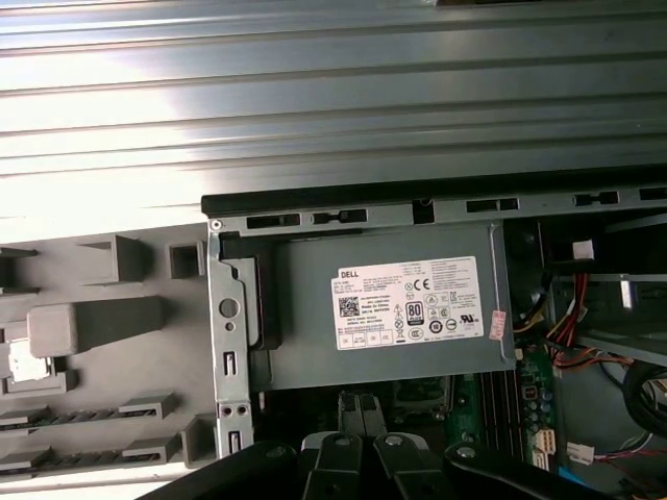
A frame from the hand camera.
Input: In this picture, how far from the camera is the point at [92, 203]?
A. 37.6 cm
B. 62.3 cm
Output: A
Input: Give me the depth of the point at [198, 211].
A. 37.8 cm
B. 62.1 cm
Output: A
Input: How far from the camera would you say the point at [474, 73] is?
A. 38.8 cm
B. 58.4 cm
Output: A
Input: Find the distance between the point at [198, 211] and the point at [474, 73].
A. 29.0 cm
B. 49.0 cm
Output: A
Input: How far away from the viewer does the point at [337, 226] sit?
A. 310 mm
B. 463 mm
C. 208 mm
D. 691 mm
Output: C
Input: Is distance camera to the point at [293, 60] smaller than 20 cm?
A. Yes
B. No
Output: B
